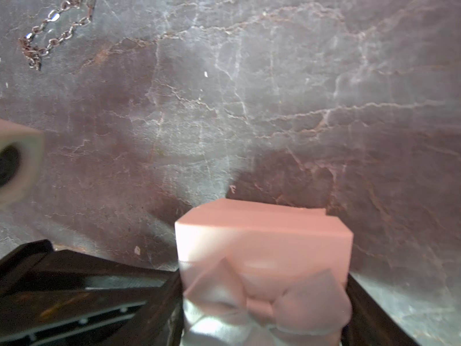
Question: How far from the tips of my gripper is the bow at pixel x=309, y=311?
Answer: 32 millimetres

